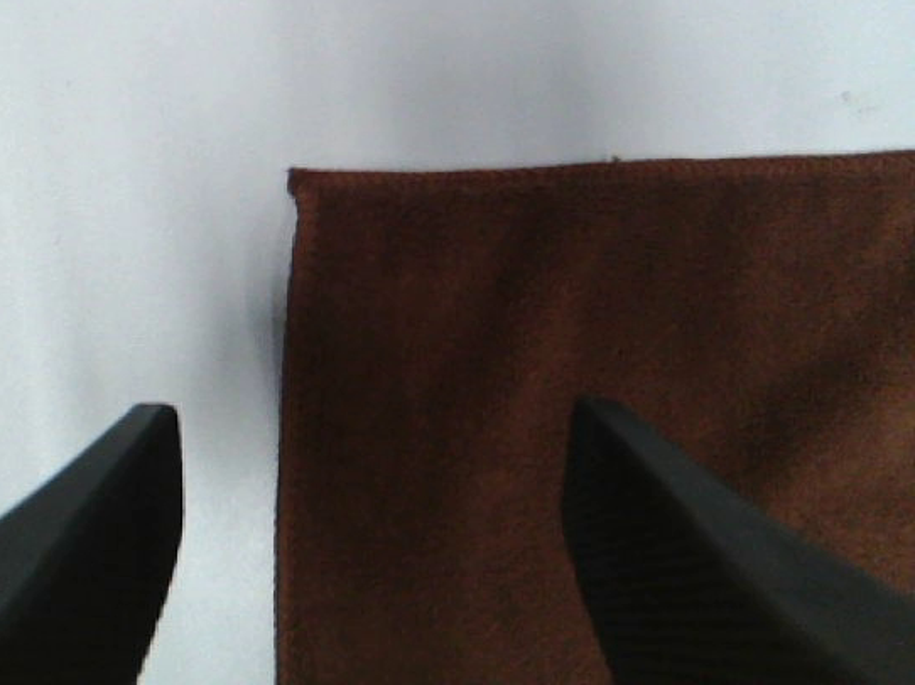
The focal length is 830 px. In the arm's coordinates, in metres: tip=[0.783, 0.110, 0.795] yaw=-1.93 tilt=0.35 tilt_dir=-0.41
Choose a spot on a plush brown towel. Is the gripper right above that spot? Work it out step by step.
Plush brown towel: pixel (730, 297)
Going straight down, the gripper lands at: (359, 380)
Error right in the picture ≈ 0.083 m
Error up in the picture ≈ 0.019 m
Picture right, in the arm's axes = (cos(yaw), sin(yaw)) = (cos(-1.93), sin(-1.93)) = (-0.352, -0.936)
Picture up, in the arm's axes = (-sin(yaw), cos(yaw)) = (0.936, -0.352)
Move = error right × picture right + error up × picture up = 0.083 × (-0.352, -0.936) + 0.019 × (0.936, -0.352) = (-0.011, -0.084) m
Target = tip + move = (0.783, 0.110) + (-0.011, -0.084) = (0.772, 0.026) m
Distance to move = √((-0.011)² + (-0.084)²) = 0.085 m
Lined up (within 0.02 m)? 0.085 ≥ 0.02, so no
